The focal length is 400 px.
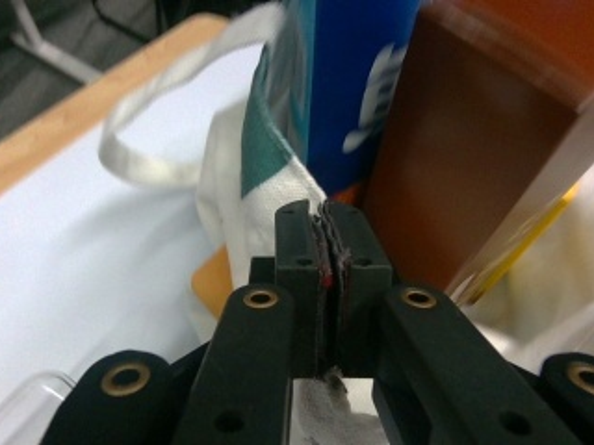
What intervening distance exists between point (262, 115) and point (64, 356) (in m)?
0.195

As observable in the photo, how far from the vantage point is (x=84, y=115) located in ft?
1.250

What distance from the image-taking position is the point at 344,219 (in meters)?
0.098

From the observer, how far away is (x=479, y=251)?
0.144 m

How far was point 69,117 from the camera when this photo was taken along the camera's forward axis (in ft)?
1.244

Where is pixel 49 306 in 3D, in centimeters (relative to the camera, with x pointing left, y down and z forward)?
(15.7, 5.4, 24.7)

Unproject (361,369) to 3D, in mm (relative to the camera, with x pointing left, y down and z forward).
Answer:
(-13, 30, 83)

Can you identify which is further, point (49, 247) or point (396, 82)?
point (49, 247)

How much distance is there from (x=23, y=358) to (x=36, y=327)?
19mm

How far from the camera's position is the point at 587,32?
9.8cm

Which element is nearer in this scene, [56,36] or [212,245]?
[212,245]

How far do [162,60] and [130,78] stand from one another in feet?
0.145

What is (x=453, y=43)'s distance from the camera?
110mm

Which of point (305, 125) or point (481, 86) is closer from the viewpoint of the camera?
point (481, 86)

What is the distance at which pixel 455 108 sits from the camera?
0.394 ft

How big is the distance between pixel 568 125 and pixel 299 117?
0.240ft

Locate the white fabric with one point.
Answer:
(238, 186)

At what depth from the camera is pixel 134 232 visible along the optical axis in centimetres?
28.2
